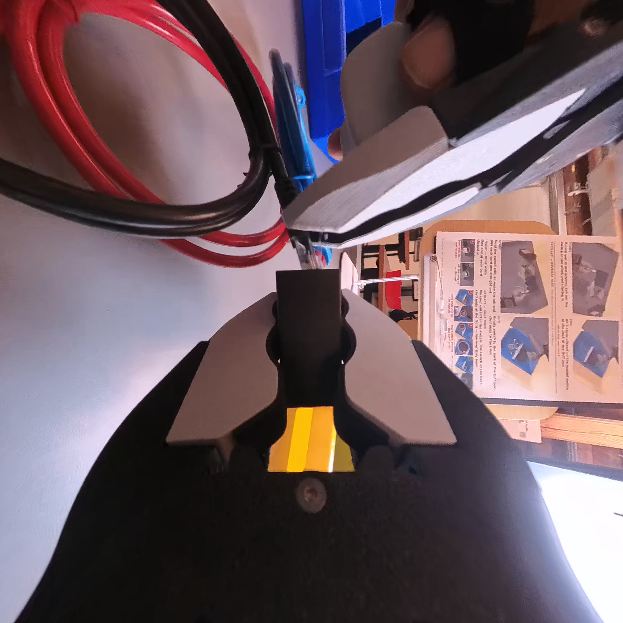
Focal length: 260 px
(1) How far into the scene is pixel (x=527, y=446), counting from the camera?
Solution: Around 2697 mm
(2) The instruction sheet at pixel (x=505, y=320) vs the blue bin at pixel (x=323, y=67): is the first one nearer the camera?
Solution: No
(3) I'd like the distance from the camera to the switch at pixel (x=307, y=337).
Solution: Around 96 mm
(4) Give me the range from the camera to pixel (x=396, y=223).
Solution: Around 119 mm
